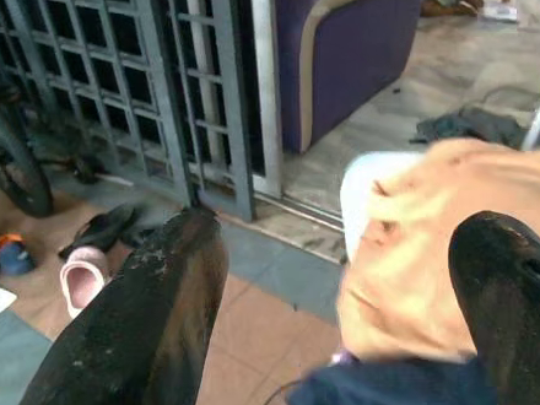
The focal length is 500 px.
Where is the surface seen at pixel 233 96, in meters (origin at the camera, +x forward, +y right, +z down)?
(1.131, -0.080, -0.239)

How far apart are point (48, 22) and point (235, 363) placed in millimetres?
1006

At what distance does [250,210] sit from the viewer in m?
1.29

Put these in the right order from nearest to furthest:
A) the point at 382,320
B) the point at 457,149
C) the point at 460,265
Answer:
the point at 460,265
the point at 382,320
the point at 457,149

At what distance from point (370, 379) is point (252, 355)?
799 millimetres

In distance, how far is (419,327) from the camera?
28.1 centimetres

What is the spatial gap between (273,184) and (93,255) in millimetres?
484

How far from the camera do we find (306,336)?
1.05m

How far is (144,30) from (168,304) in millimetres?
1168

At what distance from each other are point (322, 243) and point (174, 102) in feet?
1.64

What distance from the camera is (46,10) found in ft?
4.36

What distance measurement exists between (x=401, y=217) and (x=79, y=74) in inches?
50.11

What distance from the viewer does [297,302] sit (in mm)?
1117

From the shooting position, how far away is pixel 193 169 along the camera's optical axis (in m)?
1.36

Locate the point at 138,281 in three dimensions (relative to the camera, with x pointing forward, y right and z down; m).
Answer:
(0.072, -0.019, 0.011)

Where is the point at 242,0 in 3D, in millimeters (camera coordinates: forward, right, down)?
(1131, -61, -456)

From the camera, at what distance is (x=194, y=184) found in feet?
4.50

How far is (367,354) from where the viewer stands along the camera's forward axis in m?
0.31

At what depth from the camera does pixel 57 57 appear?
1.39m

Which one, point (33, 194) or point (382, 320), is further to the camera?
point (33, 194)

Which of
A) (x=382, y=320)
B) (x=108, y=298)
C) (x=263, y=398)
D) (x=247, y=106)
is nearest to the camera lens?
(x=108, y=298)

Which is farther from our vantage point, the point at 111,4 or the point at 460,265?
the point at 111,4

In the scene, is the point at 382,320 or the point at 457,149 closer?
the point at 382,320
